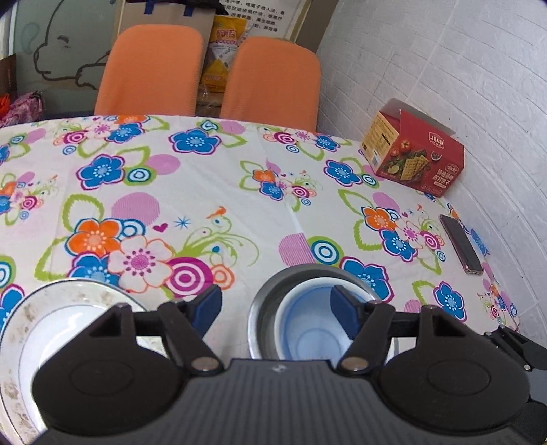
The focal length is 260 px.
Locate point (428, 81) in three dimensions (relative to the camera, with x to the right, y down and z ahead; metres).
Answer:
(0.441, -0.443, 0.583)

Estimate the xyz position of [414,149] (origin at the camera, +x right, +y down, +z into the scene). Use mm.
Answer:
(278, -166, 470)

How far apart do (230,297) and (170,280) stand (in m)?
0.063

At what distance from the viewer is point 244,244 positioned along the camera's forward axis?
0.293m

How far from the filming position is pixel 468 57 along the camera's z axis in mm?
434

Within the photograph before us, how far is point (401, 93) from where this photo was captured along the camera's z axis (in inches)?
27.31

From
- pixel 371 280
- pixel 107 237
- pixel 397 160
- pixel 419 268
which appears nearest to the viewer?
pixel 107 237

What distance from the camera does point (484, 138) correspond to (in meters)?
0.452

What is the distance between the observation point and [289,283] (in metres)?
0.224

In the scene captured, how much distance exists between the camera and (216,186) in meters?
0.344

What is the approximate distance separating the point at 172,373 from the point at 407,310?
323 millimetres

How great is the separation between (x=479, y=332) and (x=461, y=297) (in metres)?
0.075

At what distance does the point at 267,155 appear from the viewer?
0.436 m

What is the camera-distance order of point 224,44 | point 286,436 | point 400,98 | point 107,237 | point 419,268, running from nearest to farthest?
point 286,436 → point 107,237 → point 419,268 → point 400,98 → point 224,44

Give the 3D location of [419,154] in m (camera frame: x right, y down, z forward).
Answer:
(0.296, -0.159, 0.477)

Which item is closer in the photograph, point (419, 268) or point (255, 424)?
point (255, 424)

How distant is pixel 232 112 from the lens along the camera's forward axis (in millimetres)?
832

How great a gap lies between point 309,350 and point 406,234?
28.7 cm

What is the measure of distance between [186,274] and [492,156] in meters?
0.669

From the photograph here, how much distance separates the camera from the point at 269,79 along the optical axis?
0.816 metres

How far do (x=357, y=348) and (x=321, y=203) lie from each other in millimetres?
336

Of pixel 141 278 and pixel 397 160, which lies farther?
pixel 397 160

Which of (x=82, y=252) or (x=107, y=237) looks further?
(x=107, y=237)
